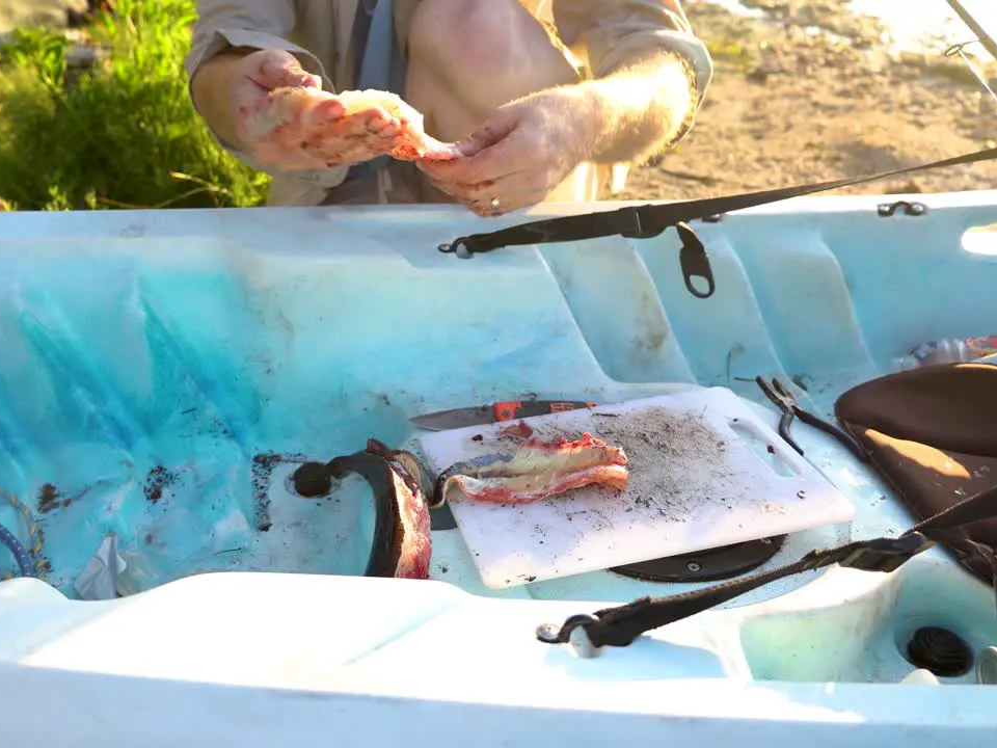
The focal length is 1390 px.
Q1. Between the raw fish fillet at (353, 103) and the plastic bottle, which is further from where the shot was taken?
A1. The plastic bottle

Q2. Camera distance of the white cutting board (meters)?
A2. About 1.27 m

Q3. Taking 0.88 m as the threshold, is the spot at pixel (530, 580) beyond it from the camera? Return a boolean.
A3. True

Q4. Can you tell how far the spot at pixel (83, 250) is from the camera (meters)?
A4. About 1.39 m

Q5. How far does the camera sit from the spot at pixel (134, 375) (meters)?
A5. About 1.42 m

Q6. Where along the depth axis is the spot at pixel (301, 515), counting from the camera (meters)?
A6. About 1.37 m

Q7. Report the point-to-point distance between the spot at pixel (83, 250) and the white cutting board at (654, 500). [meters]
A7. About 0.61 m

